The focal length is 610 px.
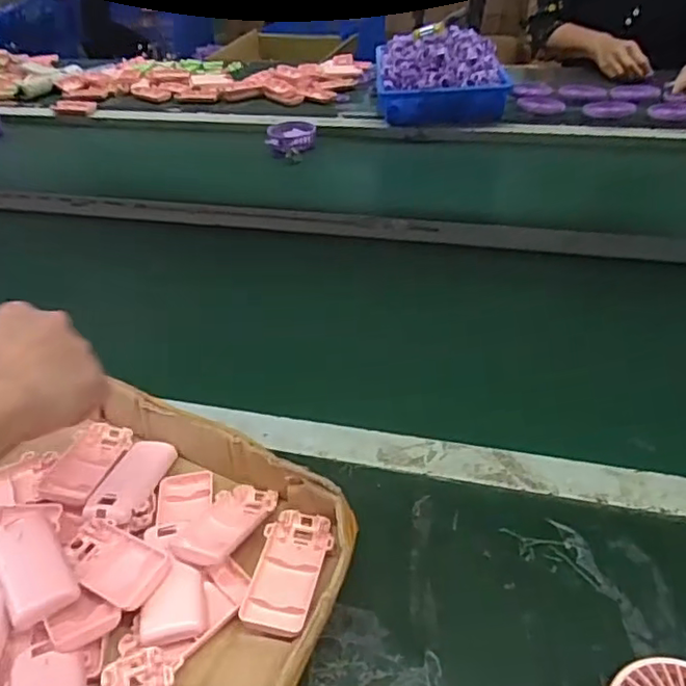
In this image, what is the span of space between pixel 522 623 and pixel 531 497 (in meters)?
0.111

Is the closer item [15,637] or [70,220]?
[15,637]

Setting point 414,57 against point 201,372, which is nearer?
point 201,372

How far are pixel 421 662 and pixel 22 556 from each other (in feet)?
0.964

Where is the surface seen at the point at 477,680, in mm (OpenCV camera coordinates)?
(89, 223, 407)

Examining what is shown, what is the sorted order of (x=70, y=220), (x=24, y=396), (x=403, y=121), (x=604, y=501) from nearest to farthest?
(x=24, y=396) < (x=604, y=501) < (x=70, y=220) < (x=403, y=121)

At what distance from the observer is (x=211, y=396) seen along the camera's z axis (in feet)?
3.571

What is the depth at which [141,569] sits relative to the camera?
0.439 metres

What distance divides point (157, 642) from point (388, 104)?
1.047m

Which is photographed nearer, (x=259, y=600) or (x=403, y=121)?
(x=259, y=600)

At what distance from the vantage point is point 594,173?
1214 millimetres

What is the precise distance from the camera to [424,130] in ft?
3.940

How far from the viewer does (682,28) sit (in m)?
1.391

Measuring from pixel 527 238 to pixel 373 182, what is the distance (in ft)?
1.701

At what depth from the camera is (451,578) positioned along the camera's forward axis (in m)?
0.463

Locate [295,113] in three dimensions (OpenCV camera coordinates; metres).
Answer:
(-0.104, -0.503, 1.347)

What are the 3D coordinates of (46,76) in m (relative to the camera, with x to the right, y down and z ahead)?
(-0.757, -0.680, 1.565)

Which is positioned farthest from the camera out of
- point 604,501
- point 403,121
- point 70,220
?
point 403,121

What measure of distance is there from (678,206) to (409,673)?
3.672ft

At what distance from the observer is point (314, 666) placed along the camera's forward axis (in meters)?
0.418

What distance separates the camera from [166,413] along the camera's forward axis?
1.788 feet

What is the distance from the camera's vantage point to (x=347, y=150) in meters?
1.298

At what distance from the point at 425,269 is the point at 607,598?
0.571 metres
